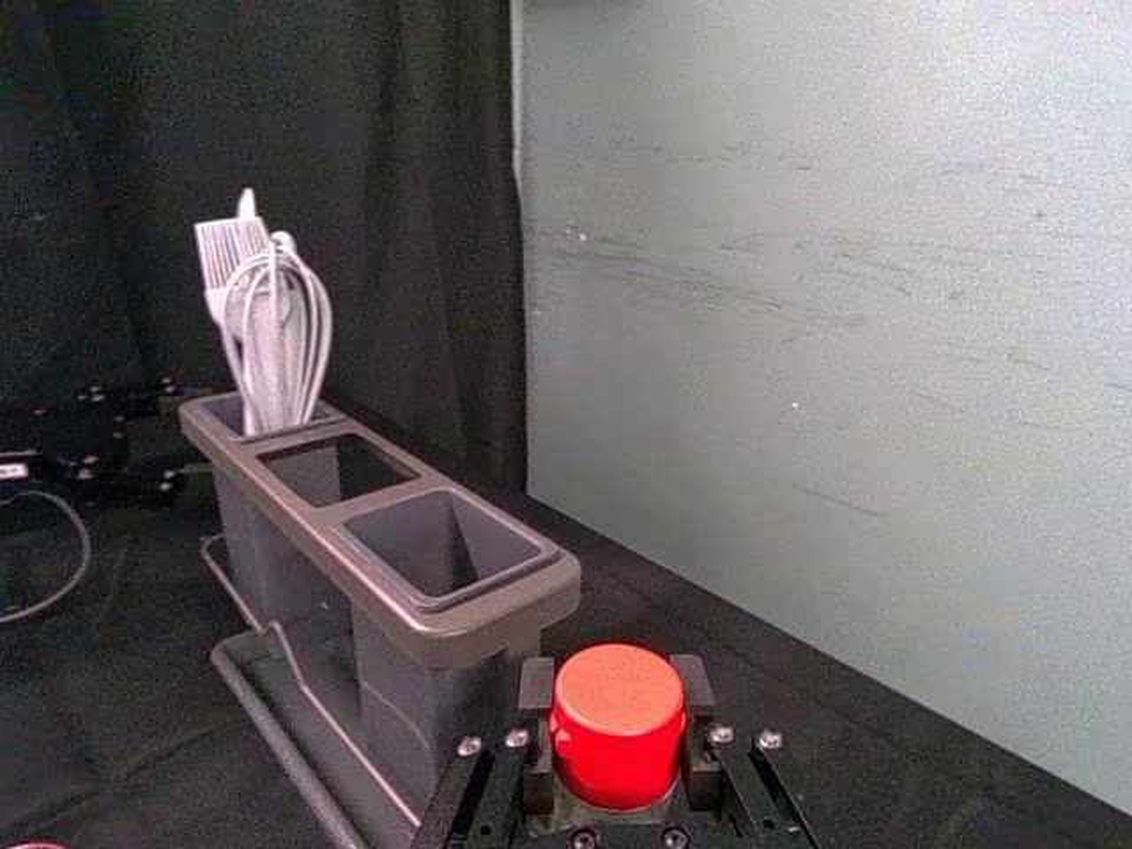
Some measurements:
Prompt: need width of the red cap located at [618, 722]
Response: Around 27 mm, I'd say.

